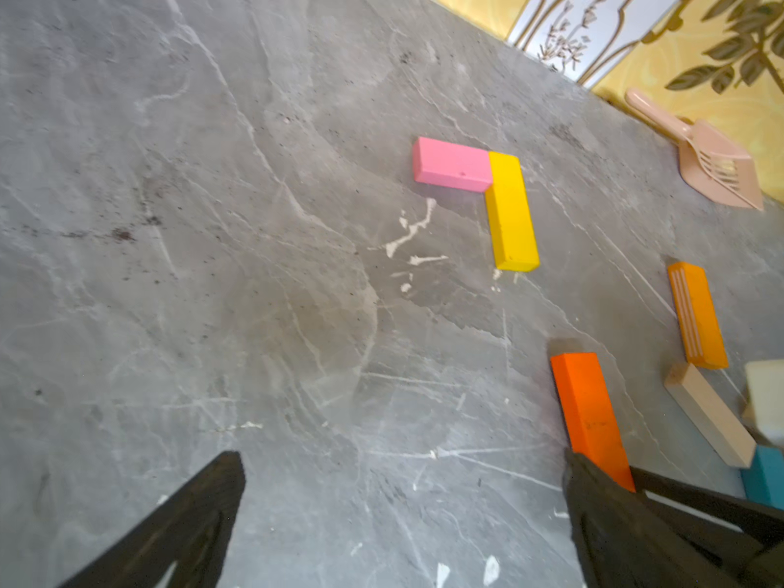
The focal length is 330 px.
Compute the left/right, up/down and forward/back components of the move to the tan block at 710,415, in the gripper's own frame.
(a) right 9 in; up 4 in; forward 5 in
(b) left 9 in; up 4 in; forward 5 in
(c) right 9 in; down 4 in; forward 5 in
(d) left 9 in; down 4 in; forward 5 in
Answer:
(c) right 9 in; down 4 in; forward 5 in
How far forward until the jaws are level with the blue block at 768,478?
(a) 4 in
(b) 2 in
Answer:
(a) 4 in
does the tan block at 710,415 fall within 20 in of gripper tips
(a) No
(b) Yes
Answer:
(b) Yes
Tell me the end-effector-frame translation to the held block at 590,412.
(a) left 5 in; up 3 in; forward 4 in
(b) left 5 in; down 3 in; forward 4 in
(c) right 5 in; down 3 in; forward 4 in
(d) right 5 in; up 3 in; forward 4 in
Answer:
(c) right 5 in; down 3 in; forward 4 in
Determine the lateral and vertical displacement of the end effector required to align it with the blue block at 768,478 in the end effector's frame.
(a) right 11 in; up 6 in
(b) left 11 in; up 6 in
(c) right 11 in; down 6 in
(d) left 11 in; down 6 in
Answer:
(c) right 11 in; down 6 in
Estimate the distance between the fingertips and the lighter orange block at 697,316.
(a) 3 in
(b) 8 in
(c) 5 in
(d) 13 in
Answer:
(d) 13 in
